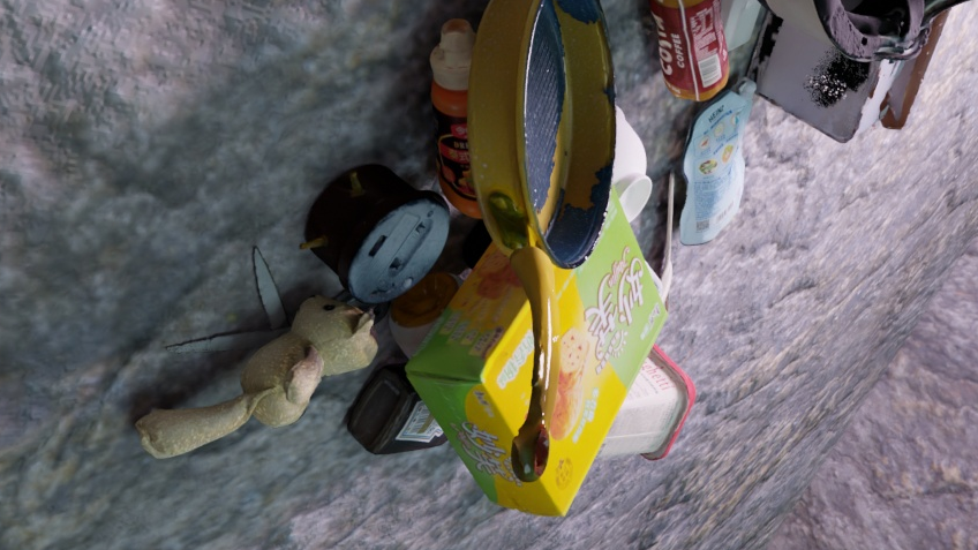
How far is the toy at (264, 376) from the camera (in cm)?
67.5
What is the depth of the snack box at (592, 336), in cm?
79.7
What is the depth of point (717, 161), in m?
1.063
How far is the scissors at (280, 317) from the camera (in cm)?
71.6
